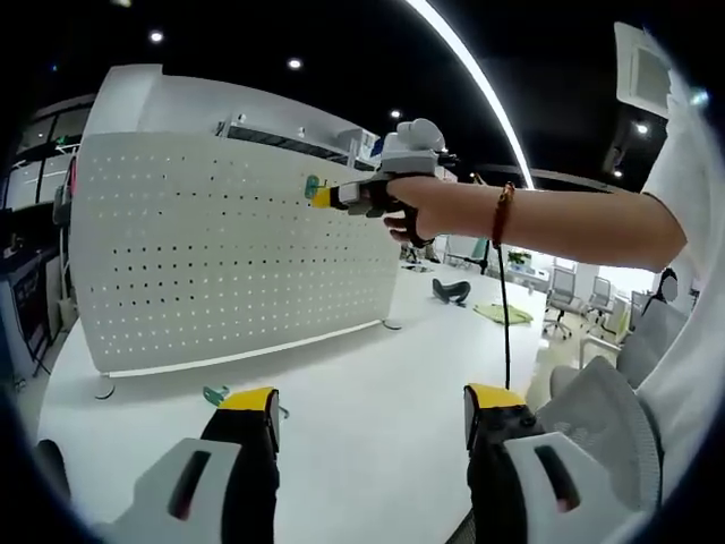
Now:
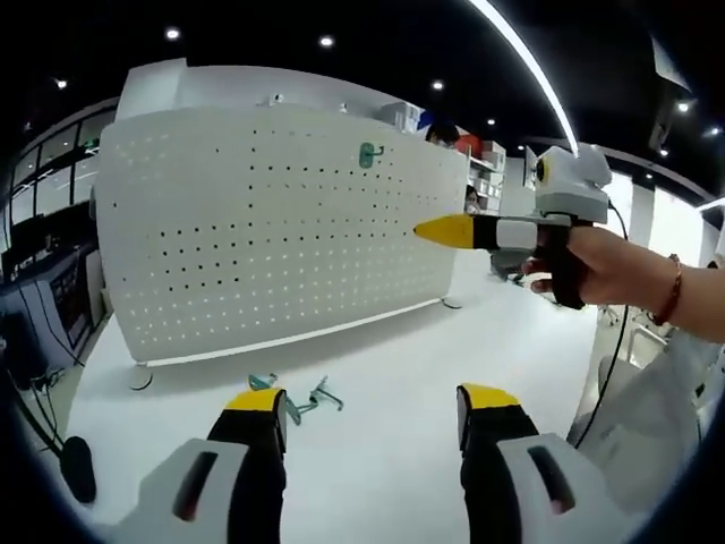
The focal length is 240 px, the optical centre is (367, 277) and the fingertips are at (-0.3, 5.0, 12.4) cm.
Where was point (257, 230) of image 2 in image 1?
[212, 253]
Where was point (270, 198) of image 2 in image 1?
[224, 224]
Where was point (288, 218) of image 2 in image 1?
[239, 242]
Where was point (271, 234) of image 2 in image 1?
[224, 256]
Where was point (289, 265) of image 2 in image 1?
[239, 287]
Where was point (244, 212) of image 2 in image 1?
[201, 235]
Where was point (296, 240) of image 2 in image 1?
[245, 264]
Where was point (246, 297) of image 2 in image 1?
[200, 314]
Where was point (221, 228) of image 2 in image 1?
[180, 248]
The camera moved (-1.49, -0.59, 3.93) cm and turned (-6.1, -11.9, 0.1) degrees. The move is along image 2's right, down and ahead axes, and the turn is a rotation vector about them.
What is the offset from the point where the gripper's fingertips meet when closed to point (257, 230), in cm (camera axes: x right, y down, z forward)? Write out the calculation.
Same point in image 1: (212, 253)
Lens distortion: too large to triangulate
Depth ≈ 30.3 cm
Right of the camera ≈ -15.3 cm
Down from the camera ≈ -6.5 cm
From the fingertips = (right, down, depth) − fingertips = (-15.3, -6.5, 30.3) − (-0.3, 5.0, 12.4) = (-15.0, -11.5, 17.9) cm
Between the fingers? no
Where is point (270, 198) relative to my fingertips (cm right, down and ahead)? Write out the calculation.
Same point in image 1: (224, 224)
Lens distortion: too large to triangulate
Depth ≈ 29.8 cm
Right of the camera ≈ -13.4 cm
Down from the camera ≈ -10.8 cm
From the fingertips = (right, down, depth) − fingertips = (-13.4, -10.8, 29.8) − (-0.3, 5.0, 12.4) = (-13.1, -15.8, 17.4) cm
Between the fingers? no
